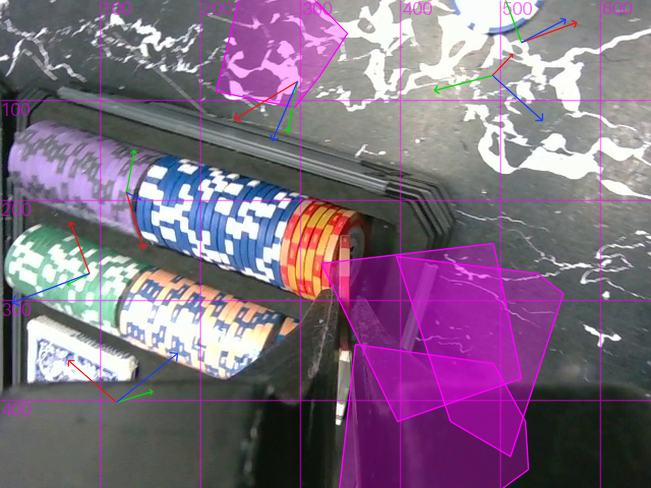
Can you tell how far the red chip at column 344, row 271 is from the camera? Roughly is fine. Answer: roughly 145 millimetres
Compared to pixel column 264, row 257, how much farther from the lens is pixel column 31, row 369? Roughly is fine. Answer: roughly 74 millimetres
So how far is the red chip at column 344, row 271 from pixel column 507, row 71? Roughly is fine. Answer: roughly 118 millimetres
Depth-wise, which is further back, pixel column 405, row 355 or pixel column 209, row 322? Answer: pixel column 209, row 322
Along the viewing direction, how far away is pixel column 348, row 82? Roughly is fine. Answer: roughly 210 millimetres
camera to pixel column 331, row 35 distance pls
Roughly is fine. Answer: roughly 208 millimetres
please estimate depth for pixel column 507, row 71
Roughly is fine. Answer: roughly 186 millimetres
